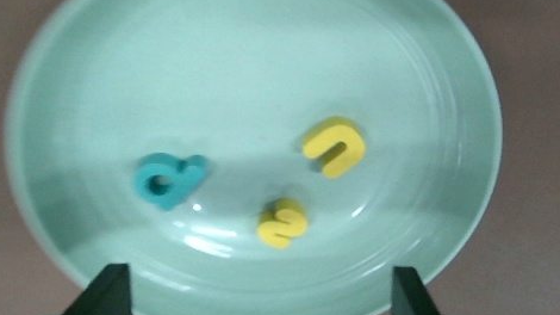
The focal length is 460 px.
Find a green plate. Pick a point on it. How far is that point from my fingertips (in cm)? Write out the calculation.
Where the fingertips would meet: at (265, 278), depth ≈ 16.4 cm
Green plate: at (217, 43), depth ≈ 18.3 cm
Forward = object depth - fingertip depth = 18.3 - 16.4 = 1.9 cm
Right of the fingertips ≈ -2.0 cm
Down from the fingertips ≈ -8.6 cm
Distance = √(forward² + right² + down²) = √(1.9² + (-2.0)² + (-8.6)²) = 9.0 cm
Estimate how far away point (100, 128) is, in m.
0.194
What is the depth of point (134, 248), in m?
0.223
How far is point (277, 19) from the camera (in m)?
0.180
